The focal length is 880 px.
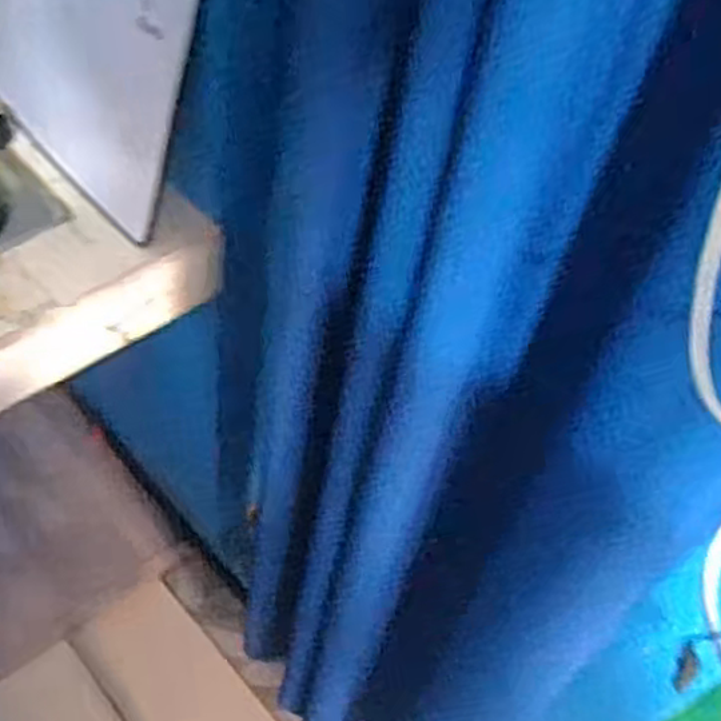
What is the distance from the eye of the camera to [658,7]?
23.05 inches

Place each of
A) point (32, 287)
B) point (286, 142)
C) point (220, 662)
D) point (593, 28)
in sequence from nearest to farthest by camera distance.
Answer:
1. point (593, 28)
2. point (286, 142)
3. point (32, 287)
4. point (220, 662)

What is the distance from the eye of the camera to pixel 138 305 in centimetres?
104.4

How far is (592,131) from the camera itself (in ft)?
2.086

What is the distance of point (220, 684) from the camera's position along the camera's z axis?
4.857 ft

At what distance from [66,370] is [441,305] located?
19.40 inches

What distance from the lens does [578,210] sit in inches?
26.64

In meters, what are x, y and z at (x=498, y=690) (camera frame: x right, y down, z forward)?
(0.152, 0.362, 0.958)

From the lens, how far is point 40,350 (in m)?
0.956

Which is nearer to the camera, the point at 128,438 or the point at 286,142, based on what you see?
the point at 286,142

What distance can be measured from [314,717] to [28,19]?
1.003 metres

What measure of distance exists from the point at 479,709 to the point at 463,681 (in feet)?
0.133

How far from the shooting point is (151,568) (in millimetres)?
1616

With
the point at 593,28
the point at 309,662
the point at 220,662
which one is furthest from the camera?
the point at 220,662

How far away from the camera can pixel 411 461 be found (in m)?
0.846

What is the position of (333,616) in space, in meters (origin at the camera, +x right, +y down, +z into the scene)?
(-0.033, 0.317, 1.072)

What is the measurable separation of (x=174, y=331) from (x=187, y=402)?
169 millimetres

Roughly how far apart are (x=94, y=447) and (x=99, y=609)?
0.343 meters

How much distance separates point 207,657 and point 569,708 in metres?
0.790

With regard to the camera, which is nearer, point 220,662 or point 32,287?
point 32,287

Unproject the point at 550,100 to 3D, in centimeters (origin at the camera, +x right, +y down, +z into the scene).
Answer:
(10.8, -15.0, 61.6)

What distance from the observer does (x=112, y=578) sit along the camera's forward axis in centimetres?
160.0

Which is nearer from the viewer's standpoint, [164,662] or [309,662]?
[309,662]
